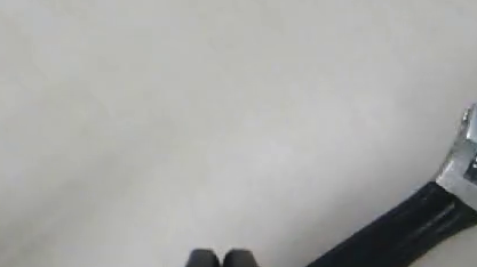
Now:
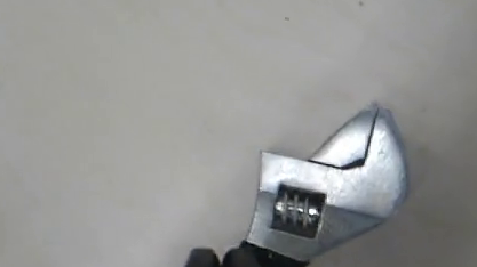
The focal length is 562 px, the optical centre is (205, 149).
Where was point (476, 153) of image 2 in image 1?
out of view
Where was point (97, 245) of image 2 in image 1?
[248, 168]
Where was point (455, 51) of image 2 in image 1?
out of view
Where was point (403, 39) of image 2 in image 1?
out of view
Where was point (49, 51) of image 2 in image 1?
out of view
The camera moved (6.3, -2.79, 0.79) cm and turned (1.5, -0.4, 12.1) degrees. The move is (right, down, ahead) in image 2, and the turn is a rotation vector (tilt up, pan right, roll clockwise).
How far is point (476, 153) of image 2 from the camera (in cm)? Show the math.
Match in image 1: out of view, so can't triangulate
Depth by eye ≈ 19.6 cm
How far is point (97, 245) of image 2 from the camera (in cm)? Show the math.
Match in image 1: (248, 168)
Lens distortion: small
With the camera's turn undone = (248, 168) rotated by (-1.5, 0.4, -12.1) degrees = (257, 173)
Parallax in x = 257 - 97 = 160 px
Pixels from centre = 257 - 205 = 52 px
Depth = (focal length × move right - pixels from centre × move ahead) / parallax = (562 × 6.3 - 52 × 0.79) / 160 = (3540.6 - 41.08) / 160 = 3499.52 / 160 = 21.9 cm
